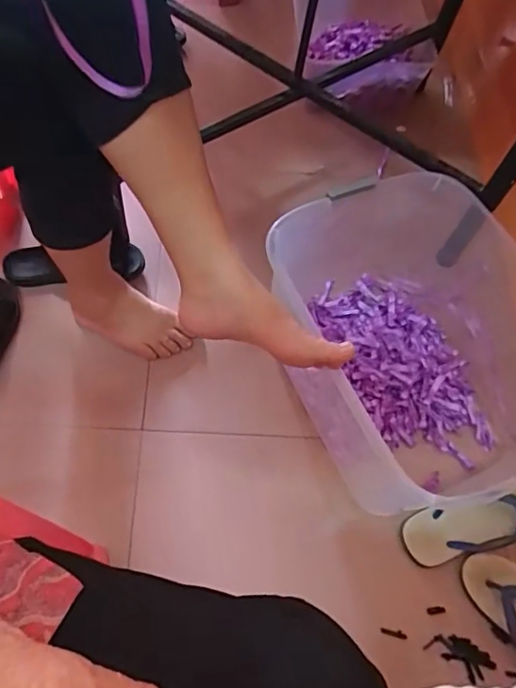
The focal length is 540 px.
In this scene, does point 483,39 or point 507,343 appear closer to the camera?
point 507,343

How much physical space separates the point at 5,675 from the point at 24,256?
0.837 metres

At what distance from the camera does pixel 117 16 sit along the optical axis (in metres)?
0.435

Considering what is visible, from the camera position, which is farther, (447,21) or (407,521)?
(447,21)

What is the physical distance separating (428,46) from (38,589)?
4.131ft

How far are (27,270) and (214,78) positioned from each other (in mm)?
760

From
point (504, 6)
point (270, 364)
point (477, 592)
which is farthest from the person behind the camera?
point (504, 6)

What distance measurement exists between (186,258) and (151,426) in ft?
1.276

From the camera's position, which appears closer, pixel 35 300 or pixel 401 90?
pixel 35 300

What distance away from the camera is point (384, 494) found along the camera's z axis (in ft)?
2.704

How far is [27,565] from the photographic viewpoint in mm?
396

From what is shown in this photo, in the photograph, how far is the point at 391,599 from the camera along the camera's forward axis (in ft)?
2.696

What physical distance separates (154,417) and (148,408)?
0.022 m

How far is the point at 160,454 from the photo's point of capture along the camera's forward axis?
35.44 inches

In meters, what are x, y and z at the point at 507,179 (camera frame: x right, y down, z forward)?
(0.396, -0.264, 0.892)

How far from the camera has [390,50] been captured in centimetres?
116.2

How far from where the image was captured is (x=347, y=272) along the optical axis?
1039 mm

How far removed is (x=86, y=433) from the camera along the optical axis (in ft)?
2.877

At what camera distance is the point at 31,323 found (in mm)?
981

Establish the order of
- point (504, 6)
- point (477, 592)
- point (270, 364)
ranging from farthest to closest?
point (504, 6) → point (270, 364) → point (477, 592)

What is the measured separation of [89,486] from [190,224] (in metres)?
0.526

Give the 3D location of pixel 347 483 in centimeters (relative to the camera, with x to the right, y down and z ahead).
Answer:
(14.2, 22.3, 88.0)

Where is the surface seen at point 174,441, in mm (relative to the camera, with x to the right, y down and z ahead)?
(-142, 164, 898)
